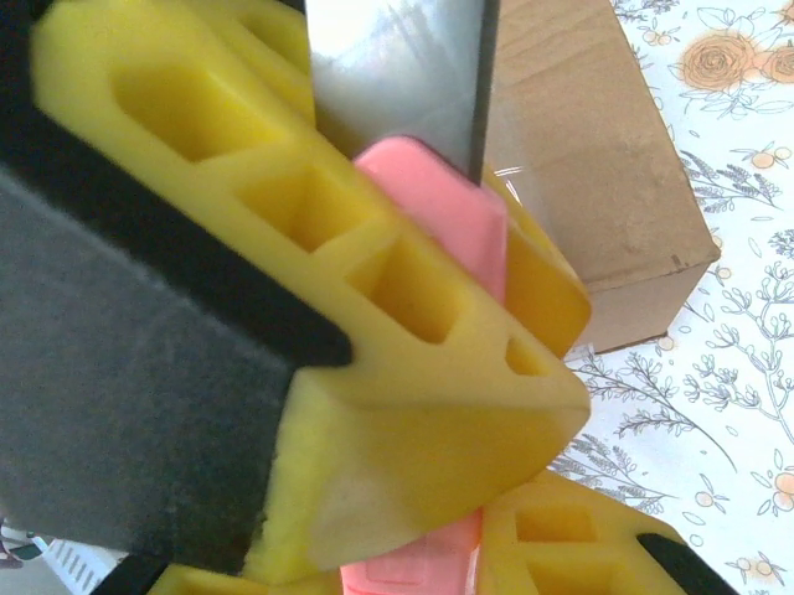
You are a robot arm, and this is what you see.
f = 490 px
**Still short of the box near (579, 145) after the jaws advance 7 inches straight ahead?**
no

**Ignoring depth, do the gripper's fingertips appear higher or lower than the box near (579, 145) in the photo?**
In the photo, the gripper's fingertips appear lower than the box near (579, 145).

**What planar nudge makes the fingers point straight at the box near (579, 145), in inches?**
Adjust 2.5 inches right and 1.9 inches up.

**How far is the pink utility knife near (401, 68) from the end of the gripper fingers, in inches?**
2.9 inches from the fingertips.

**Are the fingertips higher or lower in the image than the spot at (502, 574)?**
In the image, the fingertips appear higher than the spot at (502, 574).

